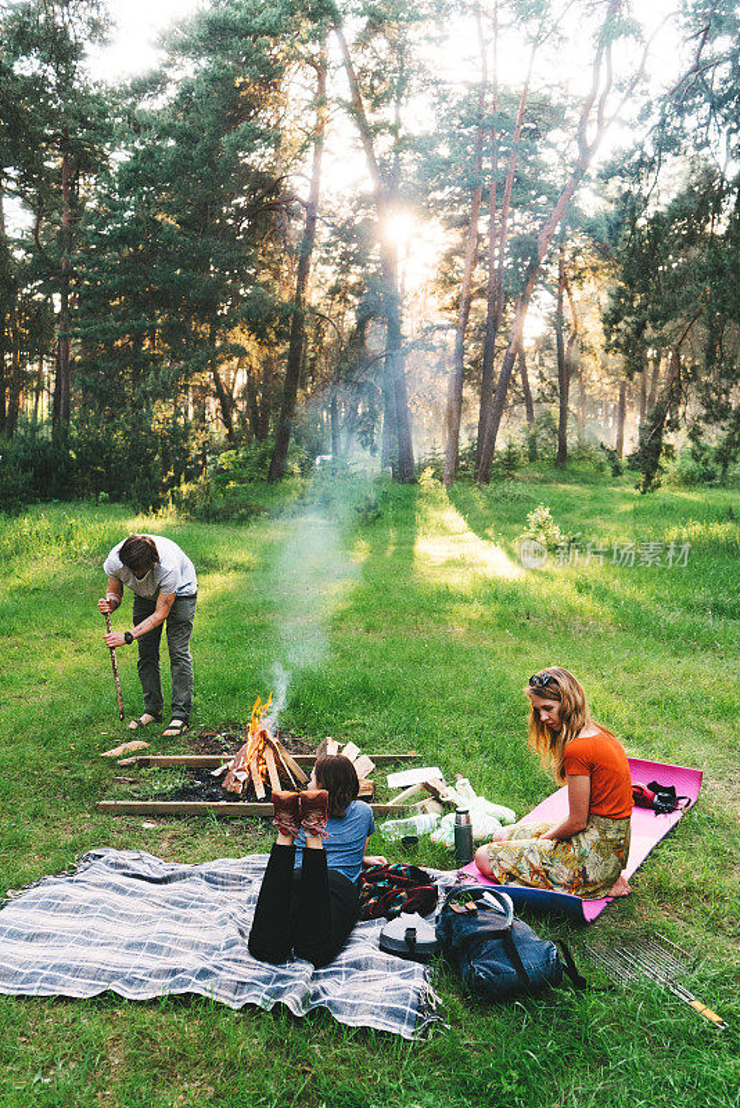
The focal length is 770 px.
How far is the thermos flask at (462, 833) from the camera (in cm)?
455.1
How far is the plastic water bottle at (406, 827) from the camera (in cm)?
494.5
